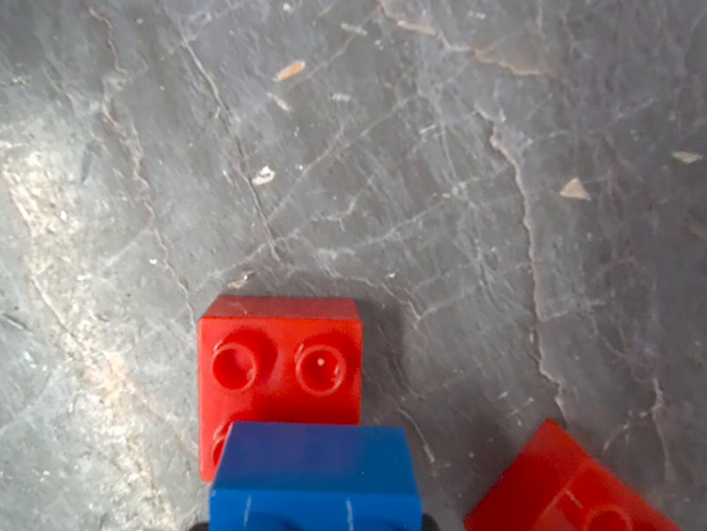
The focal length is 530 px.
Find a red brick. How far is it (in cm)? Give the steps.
Position in the image: (280, 365)
Edge pixels: (199, 389), (360, 389)
Size in the image = 360 - 199 = 161 px
Real size ≈ 3.1 cm
Depth = focal length · real size / size in the image = 530 · 3.1 / 161 = 10.2 cm
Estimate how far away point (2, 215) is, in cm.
11.8
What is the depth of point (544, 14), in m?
0.110
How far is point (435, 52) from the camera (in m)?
0.112
